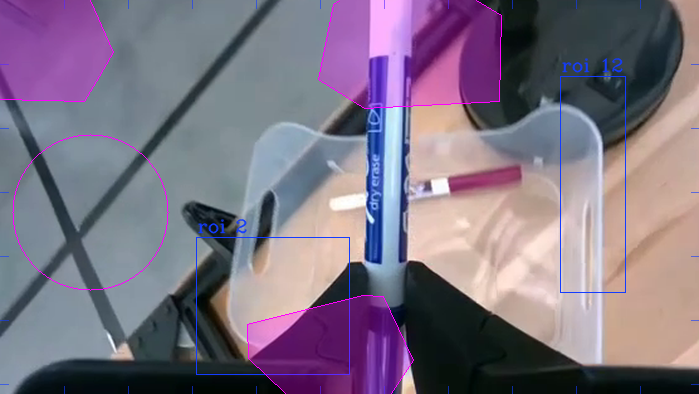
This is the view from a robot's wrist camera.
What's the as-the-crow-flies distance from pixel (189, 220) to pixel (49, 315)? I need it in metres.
1.635
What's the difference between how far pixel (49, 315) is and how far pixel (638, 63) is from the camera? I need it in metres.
1.275
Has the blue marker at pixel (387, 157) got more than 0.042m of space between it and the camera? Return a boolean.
True
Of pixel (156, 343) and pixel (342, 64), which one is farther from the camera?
pixel (342, 64)
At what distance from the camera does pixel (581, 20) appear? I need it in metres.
0.264
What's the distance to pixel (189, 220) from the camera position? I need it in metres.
0.333
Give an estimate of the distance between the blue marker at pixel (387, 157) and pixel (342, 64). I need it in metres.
1.348
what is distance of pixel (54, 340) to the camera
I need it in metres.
1.464
